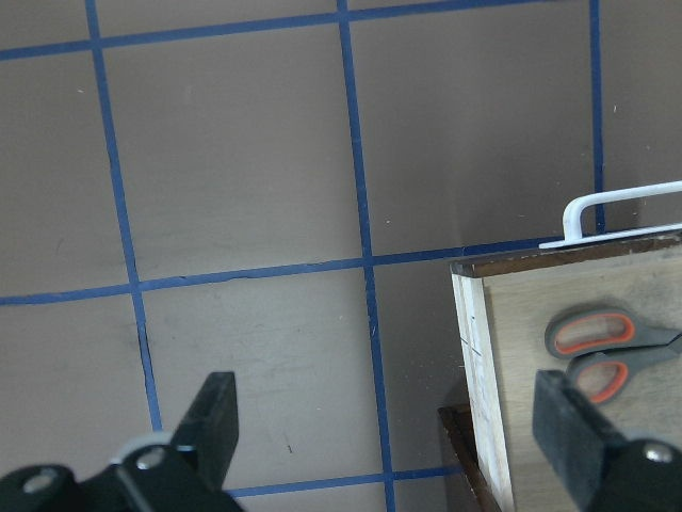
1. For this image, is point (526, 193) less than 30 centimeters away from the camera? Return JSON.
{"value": false}
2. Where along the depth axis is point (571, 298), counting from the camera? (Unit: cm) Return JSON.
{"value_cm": 40.4}
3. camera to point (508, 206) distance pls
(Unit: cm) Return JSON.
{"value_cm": 50.5}
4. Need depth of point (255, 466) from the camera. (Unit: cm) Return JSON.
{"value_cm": 53.4}
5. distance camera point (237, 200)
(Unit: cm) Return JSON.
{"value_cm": 49.9}
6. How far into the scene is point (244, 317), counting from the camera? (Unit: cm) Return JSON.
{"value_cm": 51.4}
